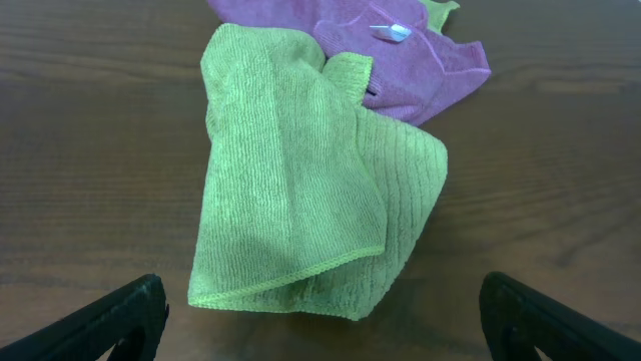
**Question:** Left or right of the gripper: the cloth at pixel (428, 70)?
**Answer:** It's right for the cloth at pixel (428, 70).

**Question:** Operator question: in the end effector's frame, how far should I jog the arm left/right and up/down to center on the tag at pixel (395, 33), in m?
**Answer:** Shift 0.068 meters to the right and 0.069 meters up.

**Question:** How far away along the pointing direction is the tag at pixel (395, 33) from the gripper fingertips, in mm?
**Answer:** The tag at pixel (395, 33): 249 millimeters.

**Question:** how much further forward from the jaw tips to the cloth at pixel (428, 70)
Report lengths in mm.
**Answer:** 232 millimeters in the pointing direction.

